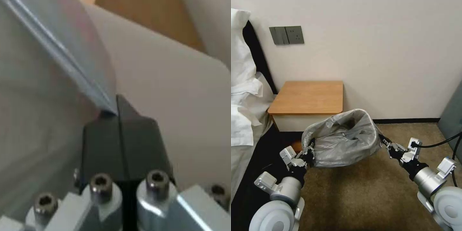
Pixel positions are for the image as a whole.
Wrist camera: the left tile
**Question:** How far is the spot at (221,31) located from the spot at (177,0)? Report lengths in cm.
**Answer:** 12.4 centimetres

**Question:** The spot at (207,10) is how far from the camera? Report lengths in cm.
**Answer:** 64.6 centimetres

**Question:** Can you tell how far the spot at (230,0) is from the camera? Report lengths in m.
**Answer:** 0.618 metres

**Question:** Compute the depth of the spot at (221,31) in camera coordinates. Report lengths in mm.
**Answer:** 664 millimetres

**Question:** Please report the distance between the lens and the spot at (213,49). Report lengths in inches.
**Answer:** 27.5 inches

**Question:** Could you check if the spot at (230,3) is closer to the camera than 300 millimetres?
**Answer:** no

